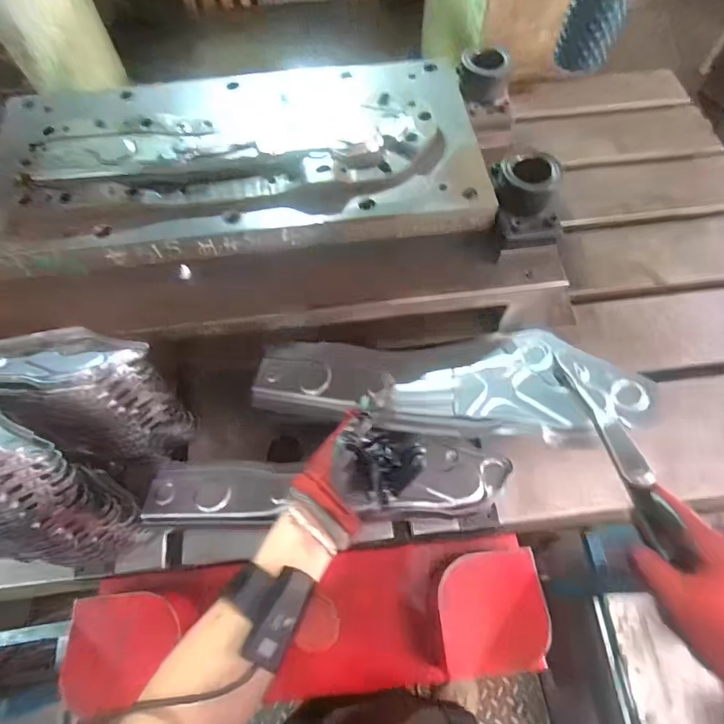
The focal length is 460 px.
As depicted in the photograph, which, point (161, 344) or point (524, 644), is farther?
point (161, 344)

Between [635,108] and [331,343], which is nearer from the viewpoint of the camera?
[331,343]

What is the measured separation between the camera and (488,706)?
1.13m

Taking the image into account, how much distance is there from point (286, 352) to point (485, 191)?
0.32 meters

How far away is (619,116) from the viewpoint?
920mm

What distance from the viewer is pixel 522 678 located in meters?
1.14

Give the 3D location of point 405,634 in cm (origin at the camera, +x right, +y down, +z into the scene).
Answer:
(5.5, 34.6, 58.1)

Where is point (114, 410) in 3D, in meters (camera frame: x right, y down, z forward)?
(-0.279, 0.055, 0.515)

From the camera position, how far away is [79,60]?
1.05 meters

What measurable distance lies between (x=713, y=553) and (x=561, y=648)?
4.186ft

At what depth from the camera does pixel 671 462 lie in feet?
2.02

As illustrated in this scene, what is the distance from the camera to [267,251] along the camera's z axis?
56.0cm

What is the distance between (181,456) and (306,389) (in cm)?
25.4

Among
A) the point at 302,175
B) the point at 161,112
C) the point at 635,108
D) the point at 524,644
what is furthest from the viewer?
the point at 635,108

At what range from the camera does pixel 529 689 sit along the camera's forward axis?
1.13m

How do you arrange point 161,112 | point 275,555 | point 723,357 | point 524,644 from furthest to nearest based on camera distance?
1. point 723,357
2. point 161,112
3. point 524,644
4. point 275,555

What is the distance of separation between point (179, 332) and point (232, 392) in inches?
5.14

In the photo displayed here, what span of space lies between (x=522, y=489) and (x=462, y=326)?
236 mm

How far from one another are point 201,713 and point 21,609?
1482 millimetres

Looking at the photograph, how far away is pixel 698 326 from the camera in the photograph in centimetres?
72.9

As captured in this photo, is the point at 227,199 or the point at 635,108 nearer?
the point at 227,199

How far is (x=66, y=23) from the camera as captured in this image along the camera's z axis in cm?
99.9

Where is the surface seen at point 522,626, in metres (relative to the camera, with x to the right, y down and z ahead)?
(0.174, 0.287, 0.498)
